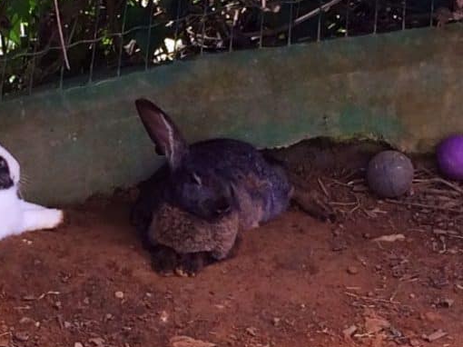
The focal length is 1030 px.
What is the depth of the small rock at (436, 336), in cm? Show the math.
Edge pixels: (426, 340), (445, 331)
True span: about 7.2 cm
Span in pixels = sqrt((445 - 426)^2 + (340 - 331)^2) = 21 px
Depth = focal length * true span / span in pixels = 1030 * 7.2 / 21 = 353.1 cm
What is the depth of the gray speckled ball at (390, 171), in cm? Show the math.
Edge pixels: (390, 150), (390, 198)
True span: about 20.9 cm
Span in pixels = 198 - 150 = 48 px
Depth = focal length * true span / span in pixels = 1030 * 20.9 / 48 = 448.5 cm
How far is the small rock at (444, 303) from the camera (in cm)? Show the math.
Edge pixels: (437, 302), (453, 304)
True span: about 6.1 cm
Span in pixels = sqrt((453 - 437)^2 + (304 - 302)^2) = 16 px
Depth = focal length * true span / span in pixels = 1030 * 6.1 / 16 = 392.7 cm
